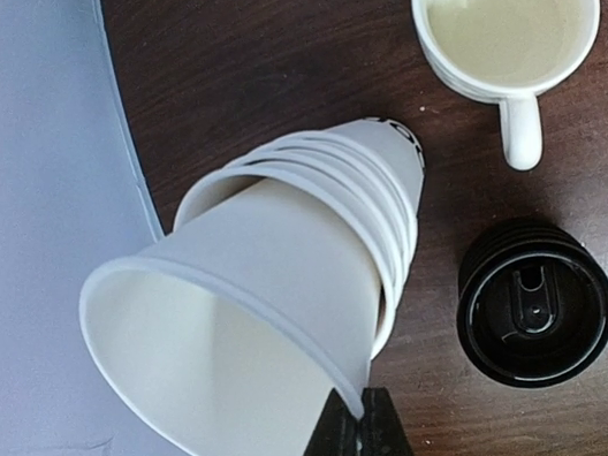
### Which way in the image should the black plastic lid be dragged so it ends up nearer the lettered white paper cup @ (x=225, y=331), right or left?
Left

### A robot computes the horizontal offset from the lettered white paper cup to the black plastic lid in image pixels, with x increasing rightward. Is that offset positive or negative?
Positive

